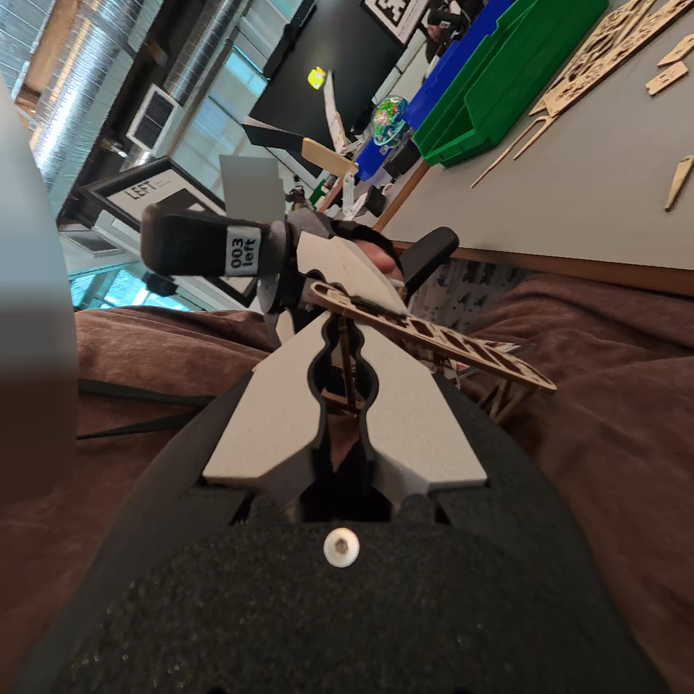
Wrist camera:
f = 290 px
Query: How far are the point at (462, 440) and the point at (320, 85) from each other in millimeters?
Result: Somewhere around 4293 mm.
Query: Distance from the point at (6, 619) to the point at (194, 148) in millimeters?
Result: I'd say 5775 mm.
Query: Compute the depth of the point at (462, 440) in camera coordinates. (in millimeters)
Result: Its depth is about 73 mm.
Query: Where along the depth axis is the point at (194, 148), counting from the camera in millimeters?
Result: Somewhere near 4448 mm.
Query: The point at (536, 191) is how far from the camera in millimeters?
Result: The point at (536, 191) sits about 357 mm away.
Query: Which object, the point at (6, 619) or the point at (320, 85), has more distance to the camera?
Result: The point at (320, 85) is deeper.
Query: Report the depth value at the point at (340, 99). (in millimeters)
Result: Close to 3289 mm.
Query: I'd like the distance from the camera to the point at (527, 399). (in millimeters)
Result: Roughly 169 mm from the viewpoint.
